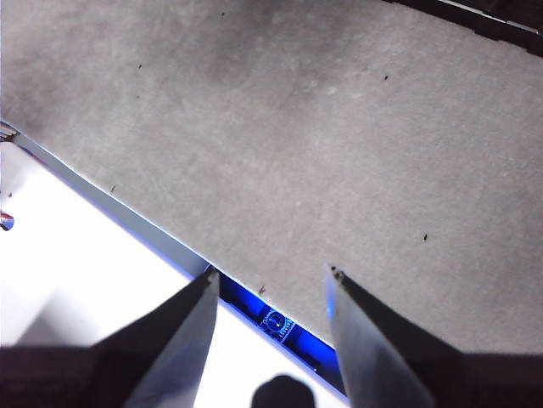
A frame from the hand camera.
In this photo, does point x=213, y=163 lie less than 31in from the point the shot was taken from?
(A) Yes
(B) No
A
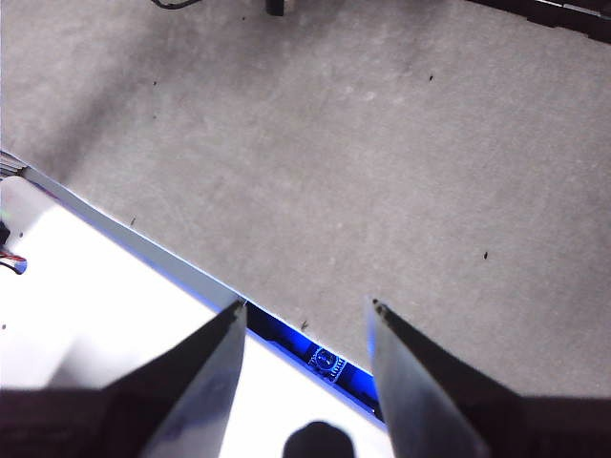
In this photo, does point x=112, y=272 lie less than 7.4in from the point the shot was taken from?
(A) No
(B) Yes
A
